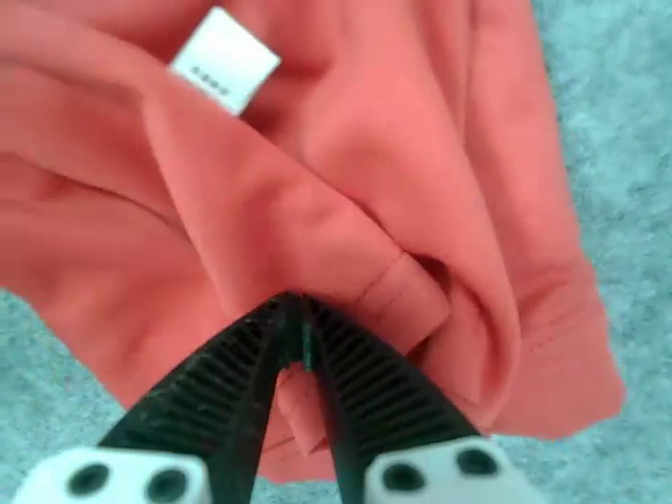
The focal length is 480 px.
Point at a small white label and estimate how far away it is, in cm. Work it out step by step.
Position in the image: (224, 61)
Edge pixels: (203, 90), (249, 31)
Size in pixels = sqrt((249 - 203)^2 + (90 - 31)^2) = 75 px
Actual size ≈ 1.7 cm
Distance from the camera = focal length * actual size / size in pixels = 480 * 1.7 / 75 = 10.9 cm
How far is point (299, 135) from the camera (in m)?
0.117
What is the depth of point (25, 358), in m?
0.172
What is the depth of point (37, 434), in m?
0.190
